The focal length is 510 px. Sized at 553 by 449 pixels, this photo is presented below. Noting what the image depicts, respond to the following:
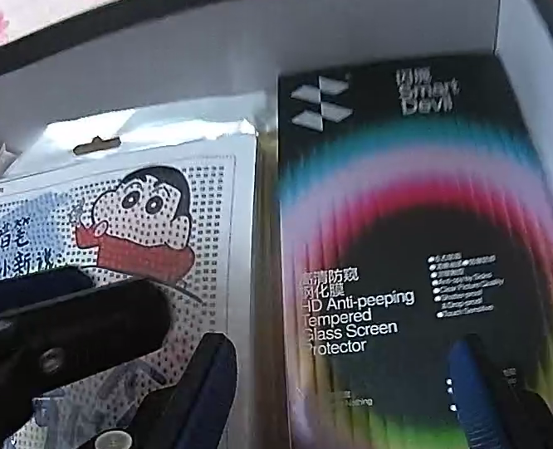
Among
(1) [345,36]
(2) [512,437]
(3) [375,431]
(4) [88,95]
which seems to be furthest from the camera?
(4) [88,95]

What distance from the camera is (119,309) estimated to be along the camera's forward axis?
11.1 centimetres

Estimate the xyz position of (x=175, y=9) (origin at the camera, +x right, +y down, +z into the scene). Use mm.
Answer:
(-43, -86, 192)

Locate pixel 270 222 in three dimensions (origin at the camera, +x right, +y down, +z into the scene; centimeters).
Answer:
(-0.2, -0.1, 20.2)

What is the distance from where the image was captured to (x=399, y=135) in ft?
0.651

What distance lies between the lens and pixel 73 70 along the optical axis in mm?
218

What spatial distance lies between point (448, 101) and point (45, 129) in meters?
0.203

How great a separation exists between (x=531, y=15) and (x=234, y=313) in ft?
0.498

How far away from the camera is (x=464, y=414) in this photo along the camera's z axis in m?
0.100

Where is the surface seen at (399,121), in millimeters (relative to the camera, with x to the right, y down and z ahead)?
(50, -42, 201)

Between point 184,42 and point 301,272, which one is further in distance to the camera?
point 184,42

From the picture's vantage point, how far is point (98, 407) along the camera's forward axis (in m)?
0.182

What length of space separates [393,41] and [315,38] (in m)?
0.034

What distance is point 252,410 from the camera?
16.8cm

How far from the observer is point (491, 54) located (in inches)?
8.17

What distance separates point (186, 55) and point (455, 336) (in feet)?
0.523

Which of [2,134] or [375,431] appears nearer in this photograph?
[375,431]

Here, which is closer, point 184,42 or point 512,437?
point 512,437

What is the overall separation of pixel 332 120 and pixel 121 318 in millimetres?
131

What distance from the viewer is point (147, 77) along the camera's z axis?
0.742 feet

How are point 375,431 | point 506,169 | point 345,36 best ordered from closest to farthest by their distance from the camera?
point 375,431
point 506,169
point 345,36

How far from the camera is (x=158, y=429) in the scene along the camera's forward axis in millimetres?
85

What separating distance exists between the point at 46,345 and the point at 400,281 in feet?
0.393
